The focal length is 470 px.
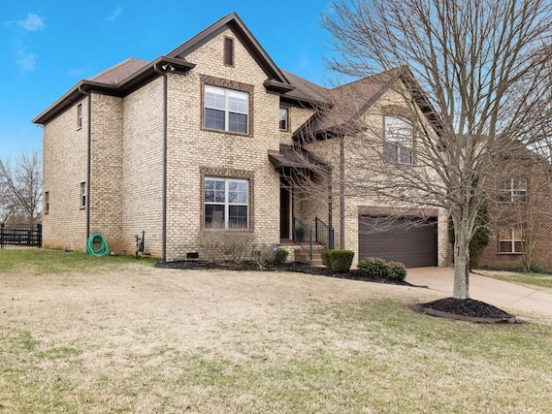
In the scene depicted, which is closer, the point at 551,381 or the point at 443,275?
the point at 551,381

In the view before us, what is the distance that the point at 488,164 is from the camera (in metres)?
8.62

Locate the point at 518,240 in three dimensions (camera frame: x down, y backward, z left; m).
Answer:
(1.71, -23.48, -12.23)

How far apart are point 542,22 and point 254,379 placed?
793cm

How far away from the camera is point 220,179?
15760 millimetres

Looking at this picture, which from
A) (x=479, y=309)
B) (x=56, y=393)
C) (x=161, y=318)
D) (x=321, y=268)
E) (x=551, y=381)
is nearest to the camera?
(x=56, y=393)

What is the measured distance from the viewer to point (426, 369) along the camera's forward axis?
5.38 meters

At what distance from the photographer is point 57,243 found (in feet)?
66.5

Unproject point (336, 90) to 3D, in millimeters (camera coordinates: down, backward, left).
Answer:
(-2523, -10129, -1305)

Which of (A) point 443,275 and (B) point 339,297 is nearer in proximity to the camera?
(B) point 339,297

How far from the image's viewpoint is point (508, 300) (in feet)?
40.2

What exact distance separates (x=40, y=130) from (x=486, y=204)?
21450 millimetres

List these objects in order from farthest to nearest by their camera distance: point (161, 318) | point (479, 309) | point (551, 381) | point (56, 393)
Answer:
point (479, 309) > point (161, 318) > point (551, 381) > point (56, 393)

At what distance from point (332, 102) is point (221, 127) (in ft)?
21.9

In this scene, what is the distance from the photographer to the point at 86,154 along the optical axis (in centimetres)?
1760

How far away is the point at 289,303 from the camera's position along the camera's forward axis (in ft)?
29.3

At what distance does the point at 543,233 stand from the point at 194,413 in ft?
78.6

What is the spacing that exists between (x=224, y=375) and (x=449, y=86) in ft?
22.9

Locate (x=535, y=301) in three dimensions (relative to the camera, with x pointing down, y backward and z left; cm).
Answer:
(252, -1245, -696)

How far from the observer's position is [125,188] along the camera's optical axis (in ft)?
57.4

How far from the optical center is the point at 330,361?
18.0 ft

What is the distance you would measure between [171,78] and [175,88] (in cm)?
35

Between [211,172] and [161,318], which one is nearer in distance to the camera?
[161,318]
